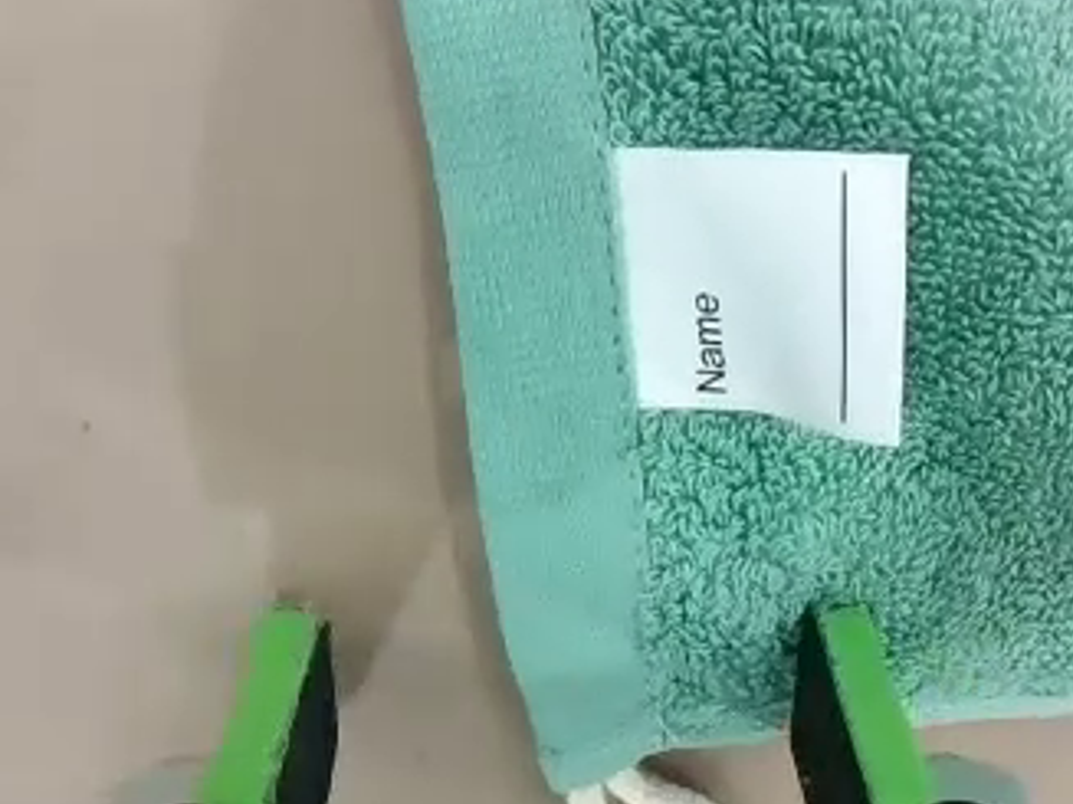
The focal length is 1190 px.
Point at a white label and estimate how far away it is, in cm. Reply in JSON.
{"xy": [762, 254], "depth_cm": 12.6}
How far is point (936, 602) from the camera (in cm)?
14.5
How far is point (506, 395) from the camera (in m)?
0.14
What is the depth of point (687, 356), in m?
0.14
